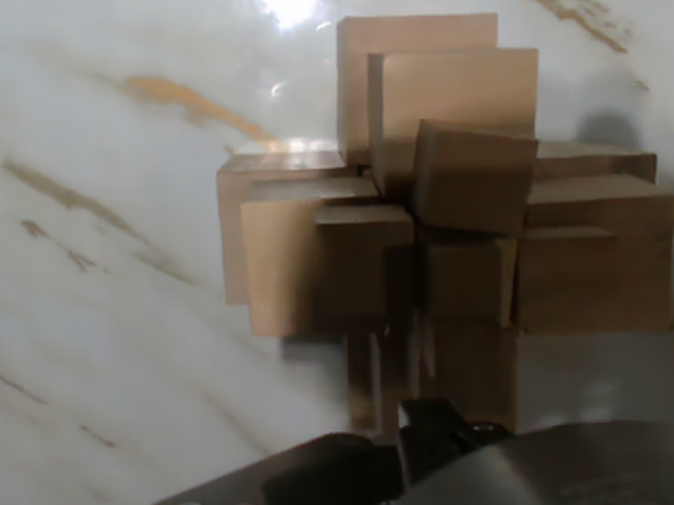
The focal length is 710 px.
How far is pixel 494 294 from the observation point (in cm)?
22.4

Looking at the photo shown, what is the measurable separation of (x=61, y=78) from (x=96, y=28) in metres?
0.031

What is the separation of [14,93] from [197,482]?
23.8 cm

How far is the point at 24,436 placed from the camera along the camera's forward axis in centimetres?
40.4

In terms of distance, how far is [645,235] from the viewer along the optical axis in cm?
23.8

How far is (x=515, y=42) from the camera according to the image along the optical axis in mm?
350

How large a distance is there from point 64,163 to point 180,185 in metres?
0.060

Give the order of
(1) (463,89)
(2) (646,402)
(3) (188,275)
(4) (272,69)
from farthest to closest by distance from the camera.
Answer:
(2) (646,402) > (3) (188,275) > (4) (272,69) > (1) (463,89)

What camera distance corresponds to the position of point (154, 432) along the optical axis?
1.325 feet

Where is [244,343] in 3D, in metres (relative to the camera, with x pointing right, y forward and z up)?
(-0.051, 0.390, -0.050)

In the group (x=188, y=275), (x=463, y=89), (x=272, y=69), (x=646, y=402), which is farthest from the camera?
(x=646, y=402)

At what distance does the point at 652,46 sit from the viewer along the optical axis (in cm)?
35.1

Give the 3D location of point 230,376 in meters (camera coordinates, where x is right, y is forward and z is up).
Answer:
(-0.060, 0.395, -0.070)

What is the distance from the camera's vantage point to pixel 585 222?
235 mm

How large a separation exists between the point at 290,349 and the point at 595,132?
0.640ft

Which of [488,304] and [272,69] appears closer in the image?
[488,304]

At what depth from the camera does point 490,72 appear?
0.732ft

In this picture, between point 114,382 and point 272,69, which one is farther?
point 114,382

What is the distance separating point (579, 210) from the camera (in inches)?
9.22

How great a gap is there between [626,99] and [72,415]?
0.342 metres

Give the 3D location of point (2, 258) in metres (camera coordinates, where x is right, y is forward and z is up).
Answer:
(-0.180, 0.374, -0.003)

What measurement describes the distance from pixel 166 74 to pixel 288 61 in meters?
0.061

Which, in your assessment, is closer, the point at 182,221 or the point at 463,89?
the point at 463,89
